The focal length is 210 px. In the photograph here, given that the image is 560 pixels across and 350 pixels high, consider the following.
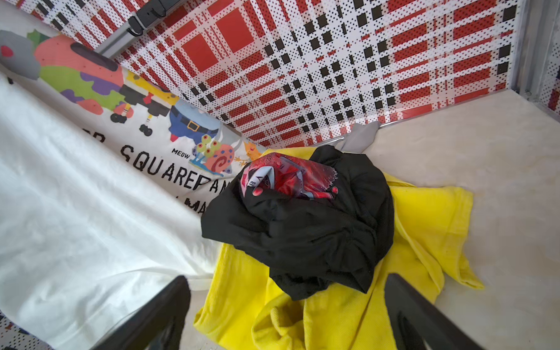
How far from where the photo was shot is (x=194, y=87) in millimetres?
621

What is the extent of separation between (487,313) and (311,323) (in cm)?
20.4

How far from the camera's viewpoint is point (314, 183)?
0.793 ft

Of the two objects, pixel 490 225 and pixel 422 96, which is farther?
pixel 422 96

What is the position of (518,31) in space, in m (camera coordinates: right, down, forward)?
(0.478, -0.271, 0.390)

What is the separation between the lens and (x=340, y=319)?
0.768 ft

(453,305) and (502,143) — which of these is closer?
(453,305)

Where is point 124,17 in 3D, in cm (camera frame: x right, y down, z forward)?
(-37.9, -36.0, 51.8)

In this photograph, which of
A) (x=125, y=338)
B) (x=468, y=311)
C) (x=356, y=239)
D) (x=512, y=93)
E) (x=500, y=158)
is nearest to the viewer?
(x=125, y=338)

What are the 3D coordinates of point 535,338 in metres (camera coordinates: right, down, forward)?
(0.261, 0.157, 0.206)

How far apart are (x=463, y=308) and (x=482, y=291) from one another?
1.22 inches

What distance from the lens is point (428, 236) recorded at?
284 mm

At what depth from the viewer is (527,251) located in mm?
250

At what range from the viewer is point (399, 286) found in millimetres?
84

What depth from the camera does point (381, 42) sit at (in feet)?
1.523

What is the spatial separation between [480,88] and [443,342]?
63.2cm

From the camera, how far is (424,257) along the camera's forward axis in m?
0.262

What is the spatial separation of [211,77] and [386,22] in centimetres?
45.5

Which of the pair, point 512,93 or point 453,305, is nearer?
point 453,305

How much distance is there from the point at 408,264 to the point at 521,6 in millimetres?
511

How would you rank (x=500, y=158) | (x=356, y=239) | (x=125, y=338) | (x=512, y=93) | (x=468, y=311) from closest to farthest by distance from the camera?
(x=125, y=338)
(x=356, y=239)
(x=468, y=311)
(x=500, y=158)
(x=512, y=93)

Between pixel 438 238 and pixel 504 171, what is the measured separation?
177 millimetres

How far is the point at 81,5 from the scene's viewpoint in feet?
1.694
